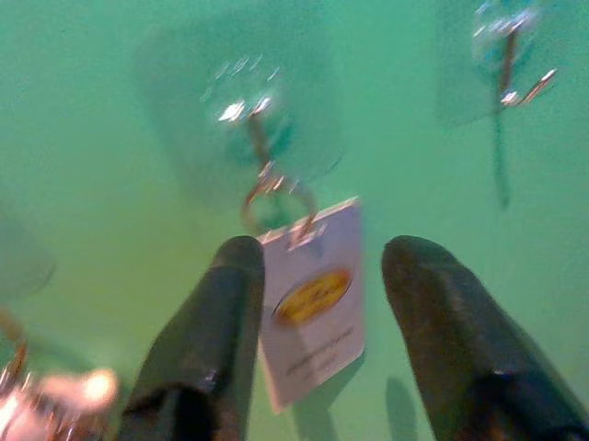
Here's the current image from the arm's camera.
Query: Tell me the distance from the viewpoint to the hook located at 253,124. Give it in cm. Return JSON.
Result: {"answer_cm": 10.9}
Query: Going by depth from the camera, is the point at 39,281 the nearer one relative to the key tag located at 313,298? Return JSON.
Result: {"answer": true}
Query: Range to the point at 99,132 in cm? Return JSON.
Result: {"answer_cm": 9.8}
Query: Please give distance of the hook located at 253,124 from the key tag located at 313,298. Give it in cm. Return JSON.
Result: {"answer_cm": 6.8}
Query: Guess how far the point at 502,209 is from the lens. Give it in cm. Return JSON.
Result: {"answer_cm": 15.9}
